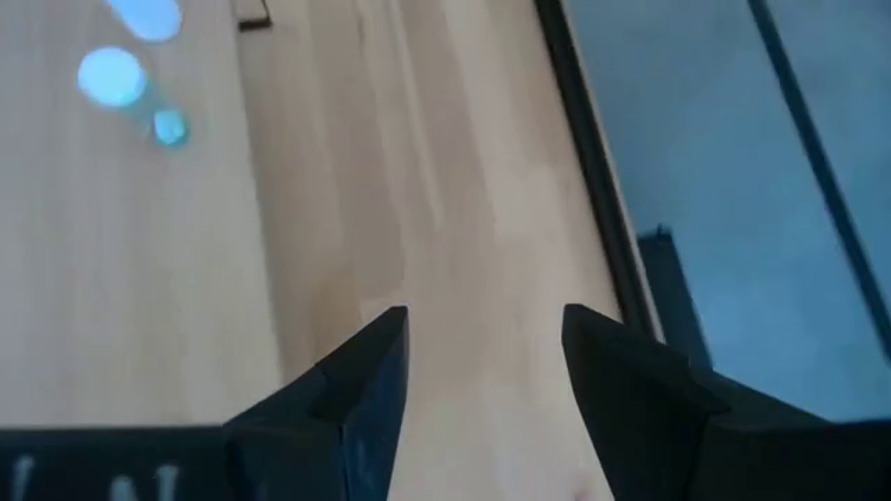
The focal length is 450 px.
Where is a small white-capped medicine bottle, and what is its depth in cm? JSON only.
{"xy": [116, 84], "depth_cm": 21.0}
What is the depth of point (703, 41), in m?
1.538
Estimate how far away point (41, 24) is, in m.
0.274
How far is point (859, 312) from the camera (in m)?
1.416
